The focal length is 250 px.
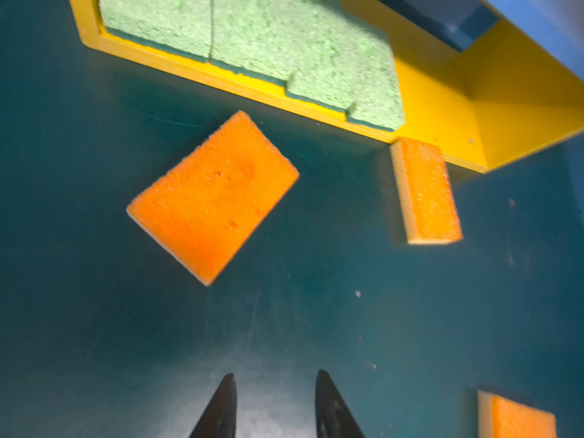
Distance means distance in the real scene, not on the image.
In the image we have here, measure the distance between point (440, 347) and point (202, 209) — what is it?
279 millimetres

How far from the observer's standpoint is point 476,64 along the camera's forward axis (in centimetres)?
42.1

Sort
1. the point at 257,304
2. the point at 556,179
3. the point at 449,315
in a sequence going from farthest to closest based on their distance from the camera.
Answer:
the point at 556,179, the point at 449,315, the point at 257,304

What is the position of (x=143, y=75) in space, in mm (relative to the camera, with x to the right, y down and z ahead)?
(-116, -104, 193)

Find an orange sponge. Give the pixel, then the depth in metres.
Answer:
[212,197], 0.171 metres

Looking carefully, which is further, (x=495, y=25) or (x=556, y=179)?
(x=556, y=179)

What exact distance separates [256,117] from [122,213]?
136 mm

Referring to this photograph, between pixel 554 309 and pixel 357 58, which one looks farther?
pixel 554 309

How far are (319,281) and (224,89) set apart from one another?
0.18m

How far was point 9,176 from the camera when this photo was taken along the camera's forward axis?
13.7cm

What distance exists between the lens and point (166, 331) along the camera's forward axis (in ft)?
0.50

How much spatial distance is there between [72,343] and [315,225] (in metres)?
0.19

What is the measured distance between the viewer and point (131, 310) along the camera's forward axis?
0.477 feet

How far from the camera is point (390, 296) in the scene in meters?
0.25

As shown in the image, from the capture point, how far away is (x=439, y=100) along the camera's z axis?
37.8 cm

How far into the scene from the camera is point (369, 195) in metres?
0.28

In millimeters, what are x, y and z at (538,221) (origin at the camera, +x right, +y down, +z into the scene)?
(433, 5, 466)

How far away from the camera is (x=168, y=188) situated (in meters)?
0.16
